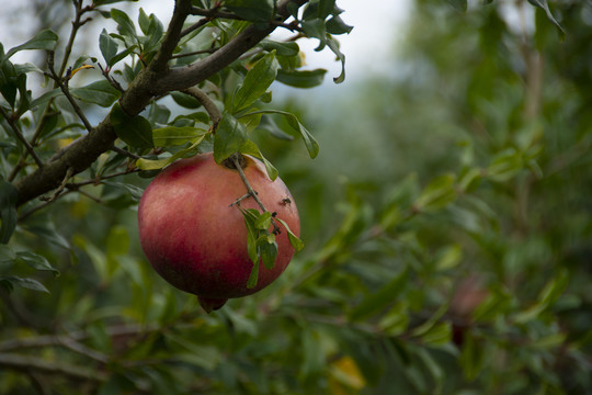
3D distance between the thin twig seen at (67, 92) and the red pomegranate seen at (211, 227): 0.116 m
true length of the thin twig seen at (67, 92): 0.051 m
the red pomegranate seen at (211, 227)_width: 0.089 m
